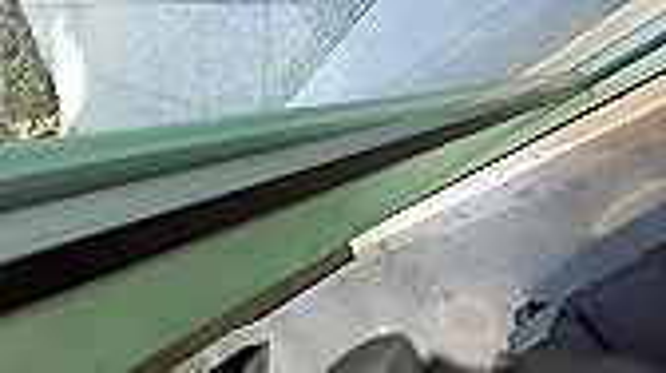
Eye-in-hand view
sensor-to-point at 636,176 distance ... 0.83 meters
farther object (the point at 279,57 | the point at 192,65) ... the point at 192,65
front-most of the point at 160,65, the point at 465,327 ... the point at 465,327
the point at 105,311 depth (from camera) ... 0.16 meters
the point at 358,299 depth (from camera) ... 1.57 meters
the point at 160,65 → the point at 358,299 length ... 1.33 meters
